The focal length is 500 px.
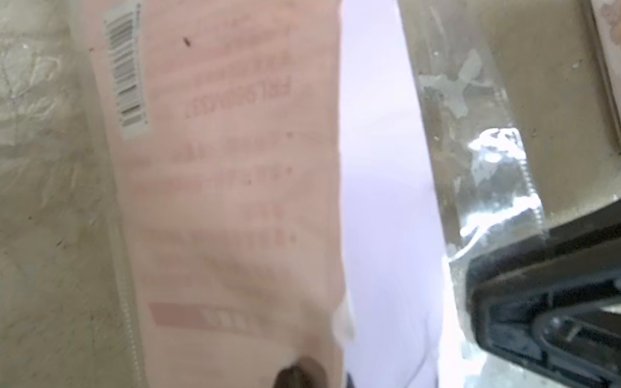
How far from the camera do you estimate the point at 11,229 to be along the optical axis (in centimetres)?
13.7

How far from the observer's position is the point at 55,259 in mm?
140

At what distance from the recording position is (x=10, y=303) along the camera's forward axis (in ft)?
0.444

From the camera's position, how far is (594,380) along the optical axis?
0.122 metres

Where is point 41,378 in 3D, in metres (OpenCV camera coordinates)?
(-0.068, 0.043, 0.137)

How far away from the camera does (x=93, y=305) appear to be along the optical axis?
0.143 meters

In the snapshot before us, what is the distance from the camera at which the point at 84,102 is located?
0.478 ft

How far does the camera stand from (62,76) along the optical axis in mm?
144

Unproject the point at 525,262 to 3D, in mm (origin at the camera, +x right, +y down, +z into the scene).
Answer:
(53, 15, 125)

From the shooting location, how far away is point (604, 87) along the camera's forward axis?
0.239 m

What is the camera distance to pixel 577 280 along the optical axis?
4.37 inches

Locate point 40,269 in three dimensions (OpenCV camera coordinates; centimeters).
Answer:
(-7.1, 1.8, 13.9)
